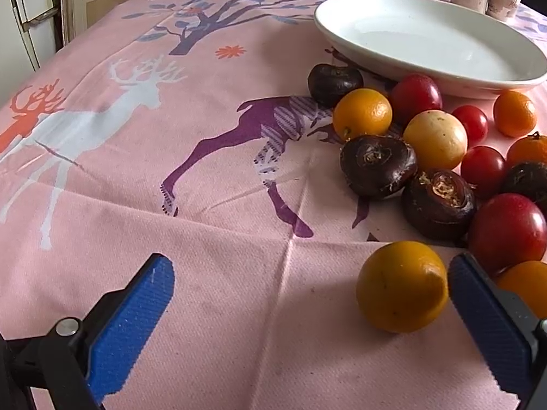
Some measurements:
In the camera image, which one lacks the other on its left side: the dark fruit seen at (376, 165) or the small orange seen at (515, 118)?
[a] the dark fruit [b] the small orange
a

Reading the scene left to right like a line of text, which comes first, the small orange seen at (515, 118) or the dark fruit seen at (376, 165)?
[a] the small orange [b] the dark fruit
b

If the image is split into two equal columns numbered 0 and 1 from the left, which holds the white plate seen at (473, 55), column 0 or column 1?
[a] column 0 [b] column 1
b

Is it false that the white plate seen at (473, 55) sits left of the photo's centre?
[a] no [b] yes
b

